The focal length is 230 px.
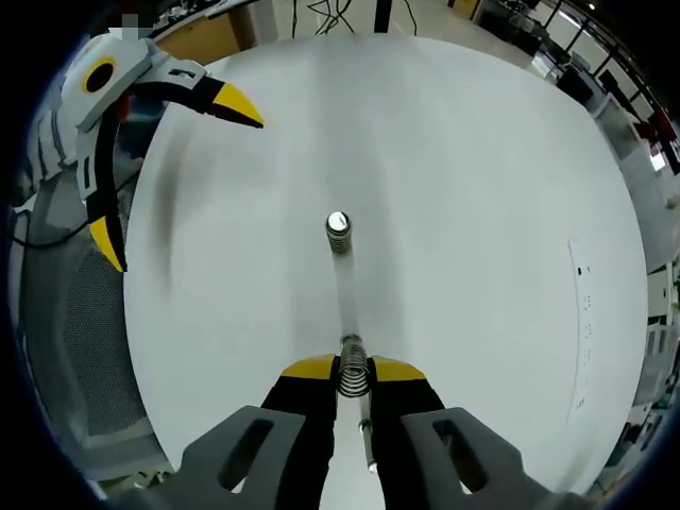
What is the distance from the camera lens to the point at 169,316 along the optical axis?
163mm

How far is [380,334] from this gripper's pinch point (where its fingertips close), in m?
0.04

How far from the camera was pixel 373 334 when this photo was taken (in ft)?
0.54

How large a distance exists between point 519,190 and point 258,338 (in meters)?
0.30

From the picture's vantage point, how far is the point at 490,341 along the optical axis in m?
0.16

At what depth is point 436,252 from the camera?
7.04 inches

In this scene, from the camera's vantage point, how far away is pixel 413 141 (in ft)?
0.66

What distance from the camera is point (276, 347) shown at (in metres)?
0.16

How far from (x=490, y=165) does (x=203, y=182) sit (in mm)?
310

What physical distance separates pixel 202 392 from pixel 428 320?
0.712ft

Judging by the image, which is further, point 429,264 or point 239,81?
point 239,81

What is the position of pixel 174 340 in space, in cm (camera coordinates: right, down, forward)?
(-16.9, 7.9, 15.8)

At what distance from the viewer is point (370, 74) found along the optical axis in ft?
0.73

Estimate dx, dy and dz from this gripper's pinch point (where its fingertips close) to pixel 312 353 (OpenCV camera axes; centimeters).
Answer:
(-3.2, 1.1, 3.7)

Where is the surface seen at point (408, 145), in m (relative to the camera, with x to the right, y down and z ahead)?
(0.059, -0.114, 0.199)

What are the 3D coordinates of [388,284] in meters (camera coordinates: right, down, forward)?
(0.030, 0.020, 0.173)

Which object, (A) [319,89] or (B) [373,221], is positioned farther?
(A) [319,89]

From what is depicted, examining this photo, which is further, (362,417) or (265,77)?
(265,77)

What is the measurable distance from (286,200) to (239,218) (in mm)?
46

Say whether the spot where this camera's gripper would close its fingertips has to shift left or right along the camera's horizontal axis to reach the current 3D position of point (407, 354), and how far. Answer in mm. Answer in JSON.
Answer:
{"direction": "right", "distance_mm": 42}

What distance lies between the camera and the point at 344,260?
17.6cm

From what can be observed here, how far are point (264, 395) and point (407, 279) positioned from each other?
0.15 meters

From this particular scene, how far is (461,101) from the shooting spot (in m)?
0.22

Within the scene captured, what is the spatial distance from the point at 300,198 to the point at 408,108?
0.17 meters

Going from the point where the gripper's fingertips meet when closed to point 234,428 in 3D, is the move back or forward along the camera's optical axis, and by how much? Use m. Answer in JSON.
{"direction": "back", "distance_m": 0.081}
